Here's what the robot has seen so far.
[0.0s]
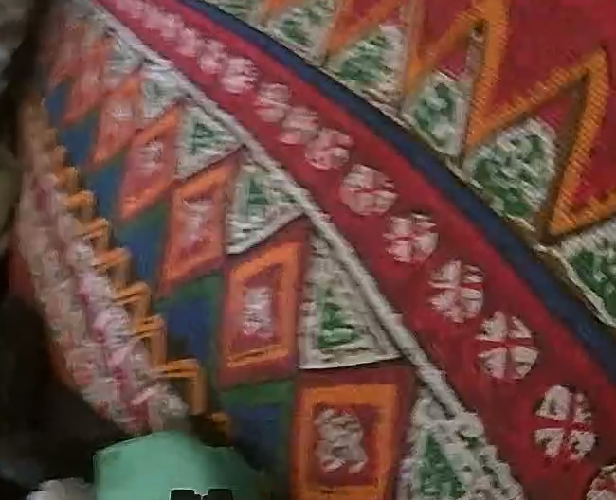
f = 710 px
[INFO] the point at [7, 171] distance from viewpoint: 0.370 m.
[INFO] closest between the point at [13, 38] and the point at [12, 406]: The point at [12, 406].
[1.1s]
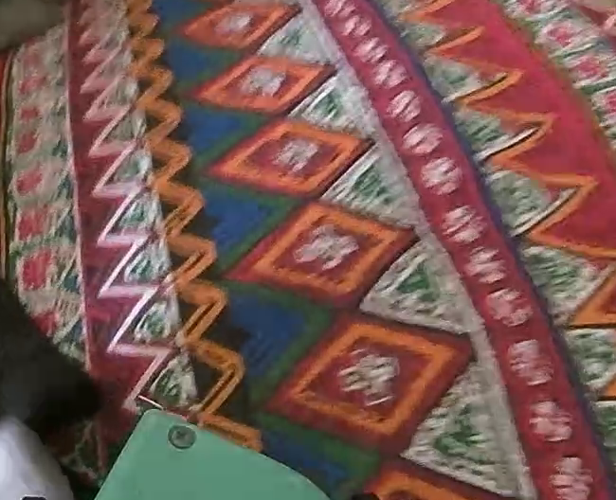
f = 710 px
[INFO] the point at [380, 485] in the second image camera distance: 0.152 m.
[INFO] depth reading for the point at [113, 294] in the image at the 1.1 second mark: 0.197 m.
